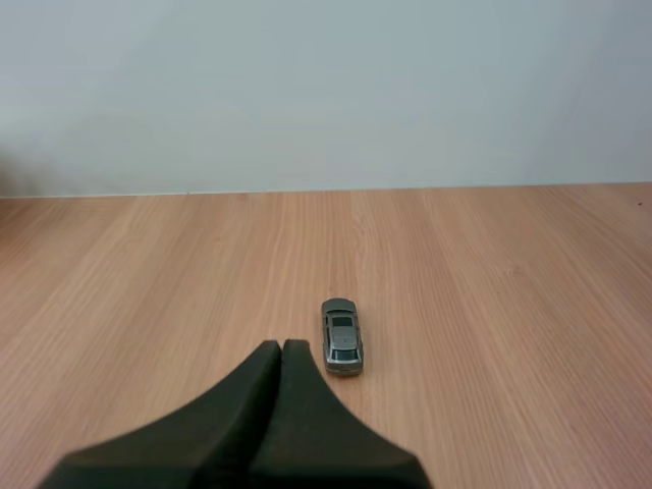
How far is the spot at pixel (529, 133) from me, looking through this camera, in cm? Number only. 44.8
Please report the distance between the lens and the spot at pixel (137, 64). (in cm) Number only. 40.5
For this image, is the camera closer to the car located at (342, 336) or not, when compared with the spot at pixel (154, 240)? yes
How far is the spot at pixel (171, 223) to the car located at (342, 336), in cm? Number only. 26.3
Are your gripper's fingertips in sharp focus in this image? No, the dark gripper at the bottom looks soft and blurry.
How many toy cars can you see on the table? Just one.
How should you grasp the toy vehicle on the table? Close your fingers gently on its two long sides so it doesn't roll or slip away.
